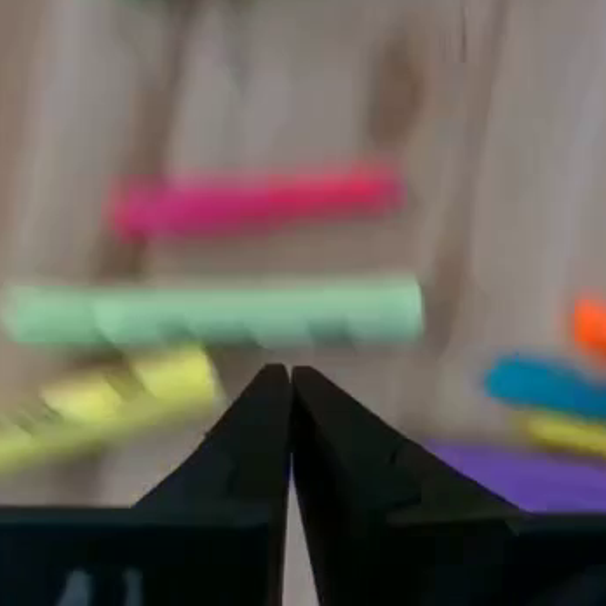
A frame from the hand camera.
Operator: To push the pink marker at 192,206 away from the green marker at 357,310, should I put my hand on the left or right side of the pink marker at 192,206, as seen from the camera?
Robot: Right.
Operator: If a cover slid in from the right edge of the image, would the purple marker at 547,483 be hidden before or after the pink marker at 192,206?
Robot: Before.
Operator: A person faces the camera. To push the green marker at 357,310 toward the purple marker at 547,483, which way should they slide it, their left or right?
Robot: Left.
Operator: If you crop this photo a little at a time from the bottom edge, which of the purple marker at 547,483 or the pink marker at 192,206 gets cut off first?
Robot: The purple marker.
